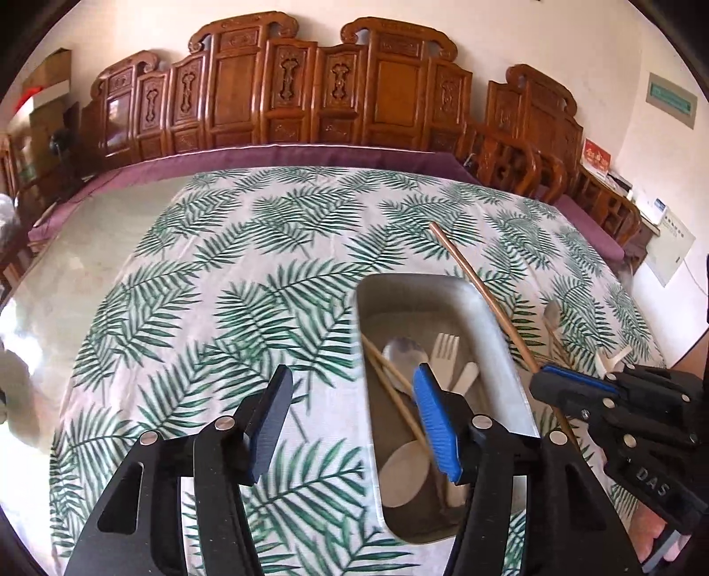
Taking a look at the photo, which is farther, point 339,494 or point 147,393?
point 147,393

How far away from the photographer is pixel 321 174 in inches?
19.71

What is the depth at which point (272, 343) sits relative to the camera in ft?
0.788

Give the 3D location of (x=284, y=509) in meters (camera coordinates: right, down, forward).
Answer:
(-0.049, 0.147, 0.146)

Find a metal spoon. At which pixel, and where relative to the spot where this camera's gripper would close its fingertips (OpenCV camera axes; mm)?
[406,355], offset (44, 10, 92)

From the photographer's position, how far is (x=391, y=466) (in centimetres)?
16.2

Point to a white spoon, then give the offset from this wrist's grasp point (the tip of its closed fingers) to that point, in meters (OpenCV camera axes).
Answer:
(406, 470), offset (0.037, 0.083, 0.031)

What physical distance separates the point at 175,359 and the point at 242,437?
19.4cm

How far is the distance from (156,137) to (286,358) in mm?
1382

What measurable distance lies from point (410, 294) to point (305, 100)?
1088mm

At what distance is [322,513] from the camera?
14.8 centimetres

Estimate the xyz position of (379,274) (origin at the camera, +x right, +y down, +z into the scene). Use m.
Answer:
(0.022, -0.023, 0.235)

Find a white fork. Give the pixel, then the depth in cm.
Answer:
[444,355], 23.1 cm

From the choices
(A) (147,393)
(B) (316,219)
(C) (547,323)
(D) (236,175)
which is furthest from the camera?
(D) (236,175)

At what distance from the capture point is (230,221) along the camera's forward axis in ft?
1.205

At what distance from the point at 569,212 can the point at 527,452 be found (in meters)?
1.292

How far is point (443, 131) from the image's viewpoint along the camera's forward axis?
39.67 inches

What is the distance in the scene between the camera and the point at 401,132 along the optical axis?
3.308 feet

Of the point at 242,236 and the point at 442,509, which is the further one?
the point at 242,236

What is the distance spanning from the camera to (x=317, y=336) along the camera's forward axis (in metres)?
0.250
